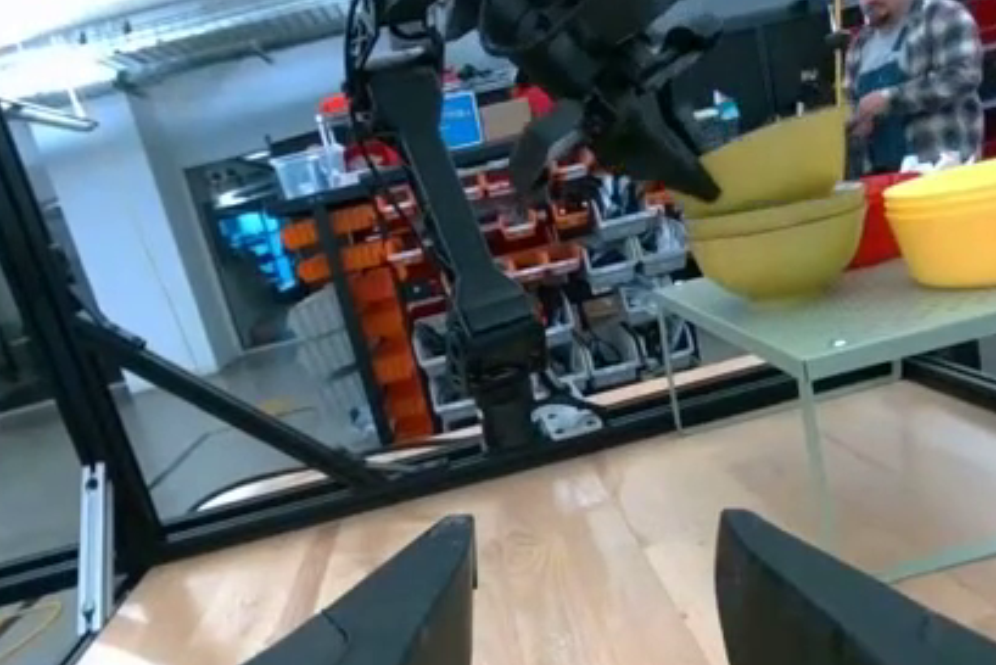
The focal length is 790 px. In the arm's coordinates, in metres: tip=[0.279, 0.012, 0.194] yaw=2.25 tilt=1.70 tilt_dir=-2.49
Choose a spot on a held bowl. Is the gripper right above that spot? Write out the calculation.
Held bowl: at (773, 154)
Spot straight below the gripper: below the picture
Error right in the picture ≈ 0.158 m
Error up in the picture ≈ 0.385 m
Picture right, in the arm's axes = (cos(yaw), sin(yaw)) = (cos(2.25), sin(2.25)) = (-0.628, 0.778)
Picture up, in the arm's axes = (-sin(yaw), cos(yaw)) = (-0.778, -0.628)
Move = error right × picture right + error up × picture up = 0.158 × (-0.628, 0.778) + 0.385 × (-0.778, -0.628) = (-0.399, -0.119) m
New position = tip + move = (0.279, 0.012) + (-0.399, -0.119) = (-0.120, -0.107) m
Distance to move = √((-0.399)² + (-0.119)²) = 0.416 m
Lined up (within 0.02 m)? 0.416 ≥ 0.02, so no
